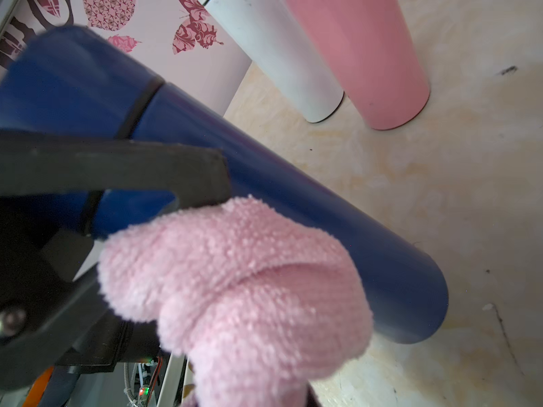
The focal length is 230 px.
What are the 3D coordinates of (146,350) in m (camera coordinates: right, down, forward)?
(-0.196, 0.214, 0.351)

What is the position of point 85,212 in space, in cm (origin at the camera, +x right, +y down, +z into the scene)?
(-6.2, 0.3, 7.2)

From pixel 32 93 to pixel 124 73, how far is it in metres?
0.03

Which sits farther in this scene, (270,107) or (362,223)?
(270,107)

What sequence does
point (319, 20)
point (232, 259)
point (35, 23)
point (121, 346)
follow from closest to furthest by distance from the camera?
point (232, 259) < point (319, 20) < point (121, 346) < point (35, 23)

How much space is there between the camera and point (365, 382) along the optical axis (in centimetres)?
18.8

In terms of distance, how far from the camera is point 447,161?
0.681 feet

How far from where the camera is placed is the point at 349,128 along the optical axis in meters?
0.29

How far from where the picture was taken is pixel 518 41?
20.7 cm

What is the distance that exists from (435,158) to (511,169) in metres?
0.05

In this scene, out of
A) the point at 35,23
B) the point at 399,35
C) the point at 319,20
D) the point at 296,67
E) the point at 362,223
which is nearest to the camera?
the point at 362,223

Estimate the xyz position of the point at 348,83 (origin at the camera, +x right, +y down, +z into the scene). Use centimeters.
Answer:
(7.1, -10.5, 21.5)

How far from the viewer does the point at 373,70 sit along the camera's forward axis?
0.20m

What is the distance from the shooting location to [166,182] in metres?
0.06

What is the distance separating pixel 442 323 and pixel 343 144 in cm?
19.3

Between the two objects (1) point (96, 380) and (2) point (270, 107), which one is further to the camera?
(1) point (96, 380)

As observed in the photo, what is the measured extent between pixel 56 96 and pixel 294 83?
0.857 feet

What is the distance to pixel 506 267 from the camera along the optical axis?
6.36 inches

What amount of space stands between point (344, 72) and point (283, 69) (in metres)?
0.09

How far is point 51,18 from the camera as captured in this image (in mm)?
417

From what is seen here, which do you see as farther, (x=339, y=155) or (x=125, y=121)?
(x=339, y=155)

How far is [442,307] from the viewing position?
158 mm
